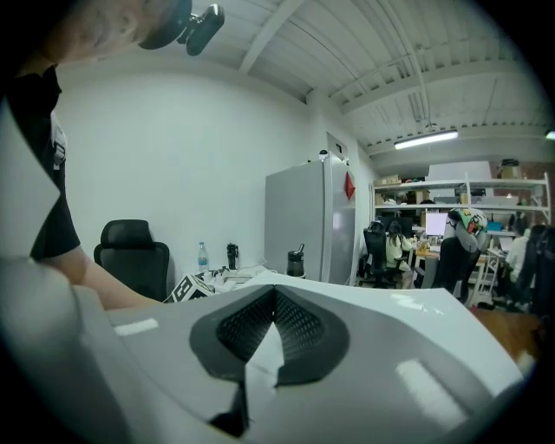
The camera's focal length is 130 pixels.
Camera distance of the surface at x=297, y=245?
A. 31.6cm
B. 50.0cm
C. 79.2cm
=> C
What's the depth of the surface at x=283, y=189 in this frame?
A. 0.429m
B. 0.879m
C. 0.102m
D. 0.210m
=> B
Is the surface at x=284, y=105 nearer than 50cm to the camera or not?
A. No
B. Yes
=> A
